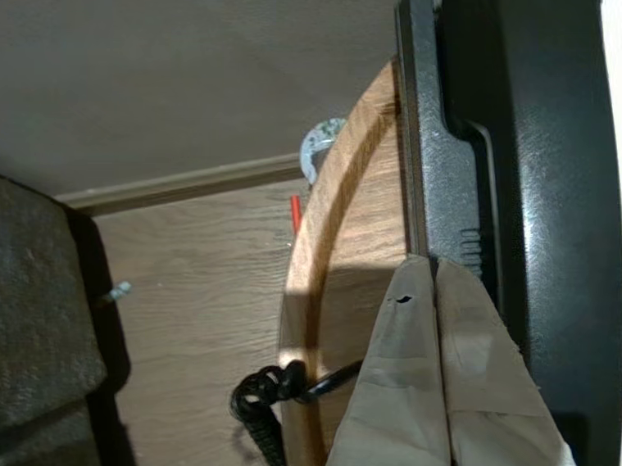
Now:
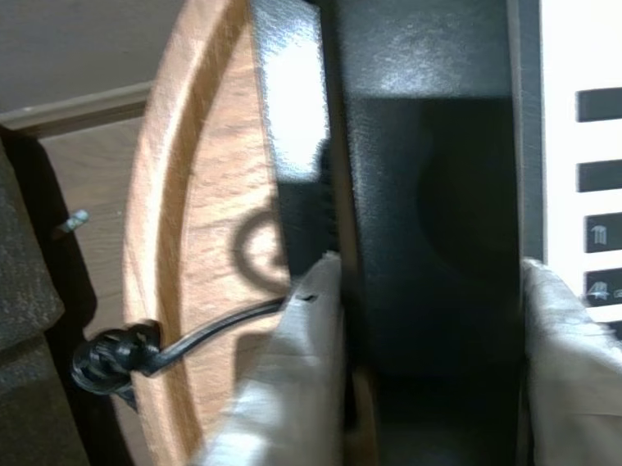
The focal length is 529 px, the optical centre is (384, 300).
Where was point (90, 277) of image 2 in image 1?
[126, 344]
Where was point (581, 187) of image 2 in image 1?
out of view
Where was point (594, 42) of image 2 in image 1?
out of view
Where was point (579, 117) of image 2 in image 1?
out of view
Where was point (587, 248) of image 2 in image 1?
out of view
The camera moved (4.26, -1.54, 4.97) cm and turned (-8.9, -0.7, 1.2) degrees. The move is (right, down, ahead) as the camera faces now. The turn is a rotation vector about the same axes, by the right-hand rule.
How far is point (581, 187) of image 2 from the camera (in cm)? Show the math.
Same point in image 1: out of view, so can't triangulate
Estimated depth ≈ 13.4 cm
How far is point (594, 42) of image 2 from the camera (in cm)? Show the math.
Same point in image 1: out of view, so can't triangulate
Estimated depth ≈ 12.5 cm
